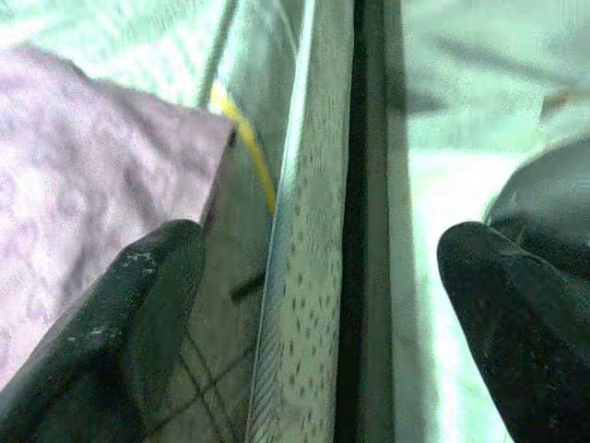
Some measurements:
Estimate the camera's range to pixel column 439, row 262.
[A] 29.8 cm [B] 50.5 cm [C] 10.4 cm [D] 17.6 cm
[C] 10.4 cm

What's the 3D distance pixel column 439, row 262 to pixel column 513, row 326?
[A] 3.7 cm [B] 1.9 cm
[A] 3.7 cm

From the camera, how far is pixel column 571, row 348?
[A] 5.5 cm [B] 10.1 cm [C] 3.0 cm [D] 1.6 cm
[A] 5.5 cm

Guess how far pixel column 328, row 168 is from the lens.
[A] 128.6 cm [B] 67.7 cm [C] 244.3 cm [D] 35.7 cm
[D] 35.7 cm

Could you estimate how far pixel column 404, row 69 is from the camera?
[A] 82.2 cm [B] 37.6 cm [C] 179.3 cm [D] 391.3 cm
[A] 82.2 cm

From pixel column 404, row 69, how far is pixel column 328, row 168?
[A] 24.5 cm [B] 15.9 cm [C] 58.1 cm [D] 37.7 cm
[C] 58.1 cm

